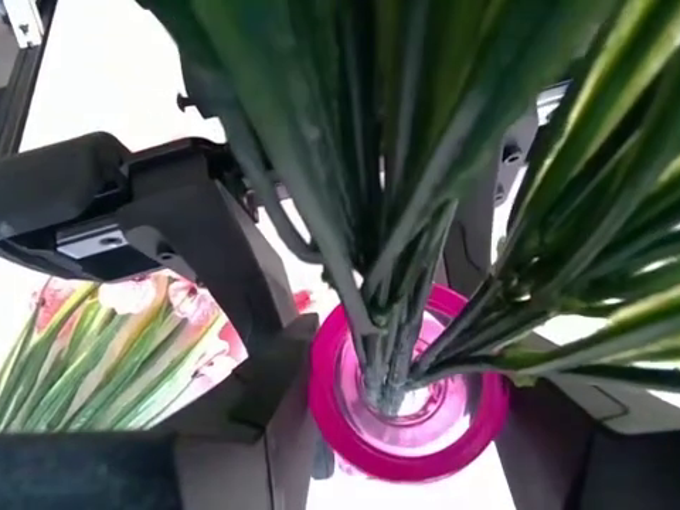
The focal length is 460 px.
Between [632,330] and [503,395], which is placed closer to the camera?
[632,330]

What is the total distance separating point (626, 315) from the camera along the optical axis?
2.61 inches

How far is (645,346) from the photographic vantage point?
64 mm

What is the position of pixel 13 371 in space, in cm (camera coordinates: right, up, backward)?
(-16.7, -6.0, -23.8)

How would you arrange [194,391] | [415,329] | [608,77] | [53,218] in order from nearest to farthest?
[608,77], [415,329], [53,218], [194,391]

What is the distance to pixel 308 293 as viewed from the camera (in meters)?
0.246

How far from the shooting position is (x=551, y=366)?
0.071m

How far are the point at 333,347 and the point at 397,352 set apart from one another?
0.040 ft

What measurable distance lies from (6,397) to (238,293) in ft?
0.581

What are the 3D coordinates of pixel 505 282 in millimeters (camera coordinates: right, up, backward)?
(28, -5, -76)

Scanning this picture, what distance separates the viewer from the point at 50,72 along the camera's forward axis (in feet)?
1.304

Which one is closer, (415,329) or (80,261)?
(415,329)

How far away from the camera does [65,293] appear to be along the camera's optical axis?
0.860 feet

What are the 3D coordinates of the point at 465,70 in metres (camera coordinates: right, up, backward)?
(0.016, 0.023, -0.057)

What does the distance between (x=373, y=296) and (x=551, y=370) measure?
0.101 ft

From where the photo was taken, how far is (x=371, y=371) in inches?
3.37

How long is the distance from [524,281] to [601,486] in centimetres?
3.0

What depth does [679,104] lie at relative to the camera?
5.3cm

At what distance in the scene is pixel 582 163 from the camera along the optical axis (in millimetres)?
65

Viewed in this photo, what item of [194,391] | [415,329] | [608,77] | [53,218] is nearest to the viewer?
[608,77]

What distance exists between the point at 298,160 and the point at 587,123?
0.135 ft

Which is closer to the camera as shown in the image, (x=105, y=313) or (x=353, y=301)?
(x=353, y=301)

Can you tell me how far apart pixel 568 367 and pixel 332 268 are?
0.130 feet
